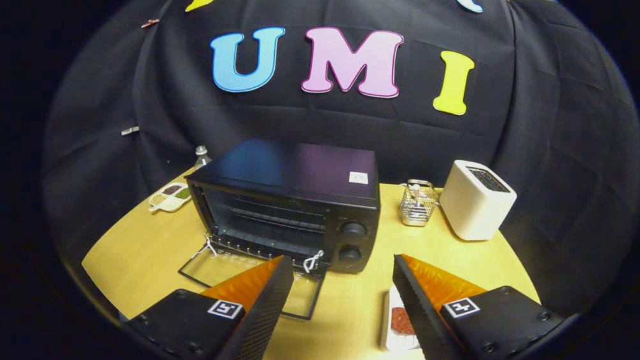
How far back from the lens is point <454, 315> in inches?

Approx. 2.1 inches

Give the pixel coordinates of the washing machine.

This photo doesn't show any washing machine.

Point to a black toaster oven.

<292, 202>

